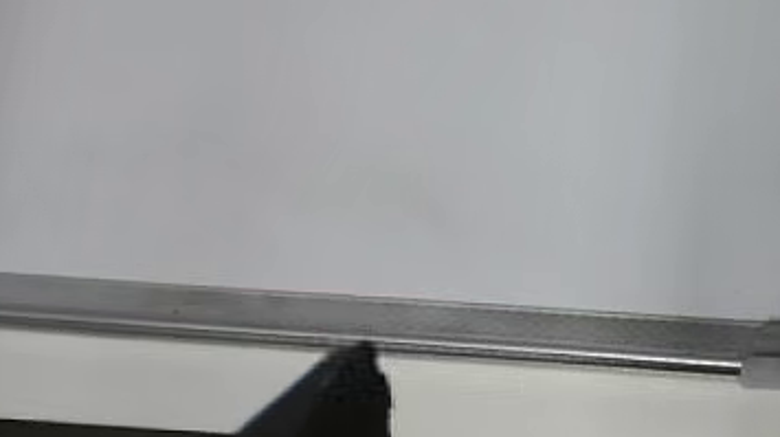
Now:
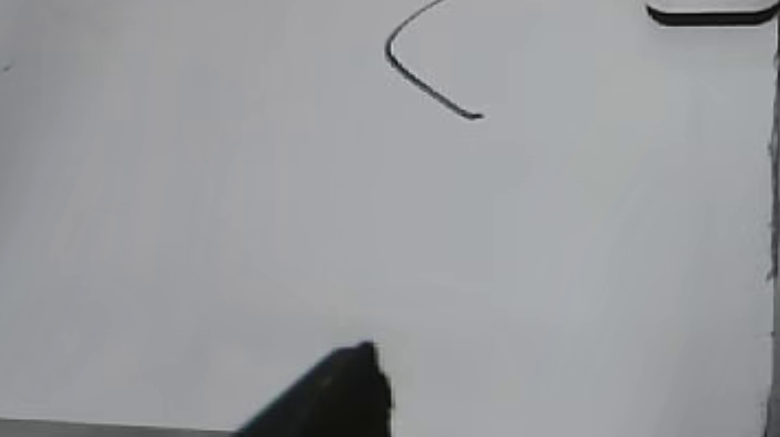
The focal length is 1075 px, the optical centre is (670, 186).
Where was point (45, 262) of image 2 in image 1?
[62, 98]
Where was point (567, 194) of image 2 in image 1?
[615, 18]
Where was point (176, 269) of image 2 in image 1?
[203, 107]
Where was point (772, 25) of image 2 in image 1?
out of view
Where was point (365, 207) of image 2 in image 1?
[394, 34]
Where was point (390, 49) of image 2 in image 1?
out of view
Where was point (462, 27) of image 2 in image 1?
out of view
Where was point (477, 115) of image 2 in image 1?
out of view
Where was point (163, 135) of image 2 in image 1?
out of view
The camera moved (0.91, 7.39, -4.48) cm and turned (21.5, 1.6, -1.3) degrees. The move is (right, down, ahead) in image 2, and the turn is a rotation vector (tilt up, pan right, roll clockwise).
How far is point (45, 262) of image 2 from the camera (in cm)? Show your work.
Match in image 1: (62, 98)
Lens distortion: small
Without the rotation = (62, 98) rotated by (-21.5, -1.6, 1.3) degrees = (-6, 498)
Shift in y = 498 - 262 = 236 px
Pixels from centre = 498 - 186 = 312 px
Depth = (focal length · move down - pixels from centre · move ahead) / shift = (1075 · 7.39 - 312 · (-4.48)) / 236 = (7944.25 - (-1397.76)) / 236 = 9342.01 / 236 = 39.6 cm
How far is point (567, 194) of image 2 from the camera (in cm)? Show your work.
Match in image 1: (615, 18)
Lens distortion: small
Without the rotation = (615, 18) rotated by (-21.5, -1.6, 1.3) degrees = (583, 425)
Shift in y = 425 - 194 = 231 px
Pixels from centre = 425 - 186 = 239 px
Depth = (focal length · move down - pixels from centre · move ahead) / shift = (1075 · 7.39 - 239 · (-4.48)) / 231 = (7944.25 - (-1070.72)) / 231 = 9014.97 / 231 = 39.0 cm
